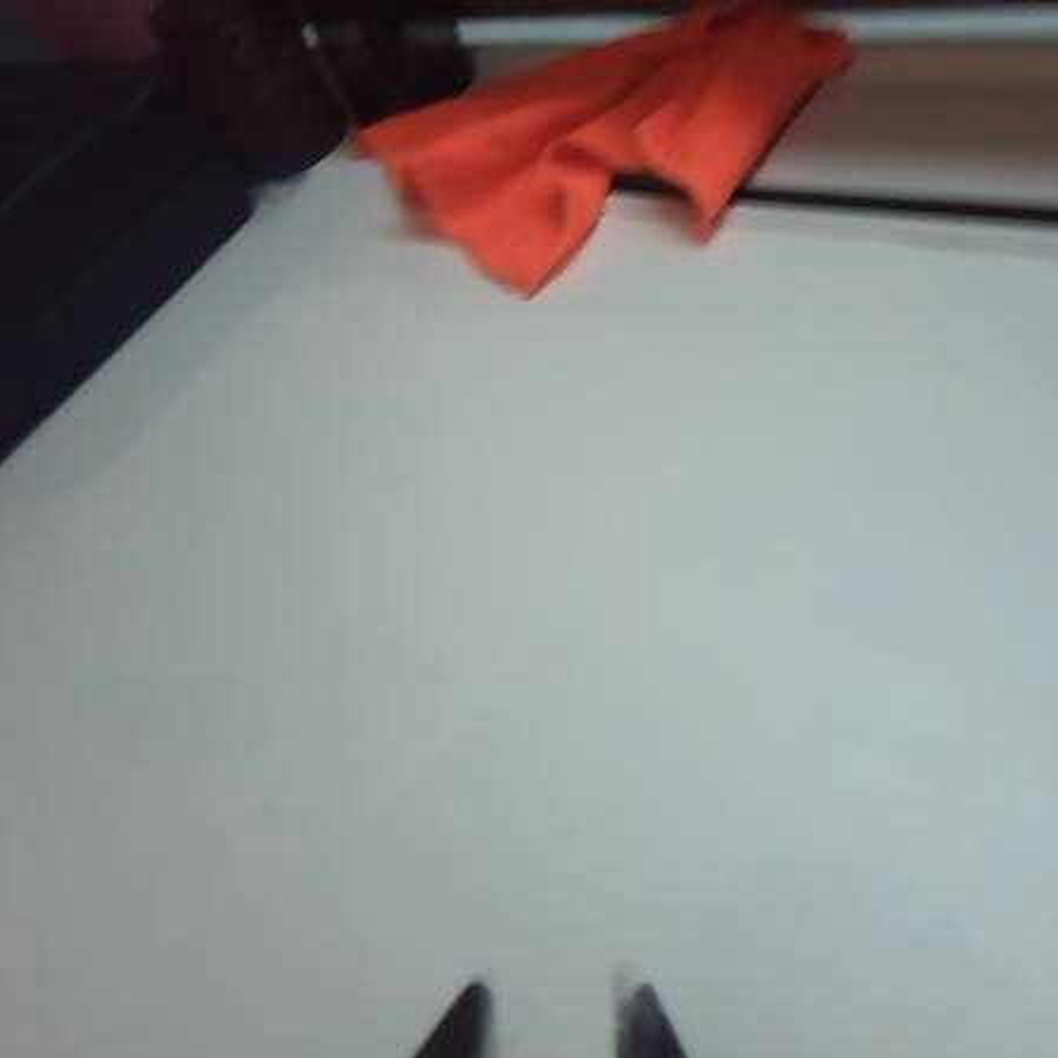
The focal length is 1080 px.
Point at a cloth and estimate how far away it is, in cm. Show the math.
Pixel: (508, 164)
Edge pixels: (432, 217), (837, 72)
Size in pixels = √((837 − 432)² + (217 − 72)²) = 430 px
Actual size ≈ 21.7 cm
Distance from the camera = focal length × actual size / size in pixels = 1080 × 21.7 / 430 = 54.5 cm
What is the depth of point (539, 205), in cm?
53.6
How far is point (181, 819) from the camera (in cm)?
36.5
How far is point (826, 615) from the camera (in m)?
0.343
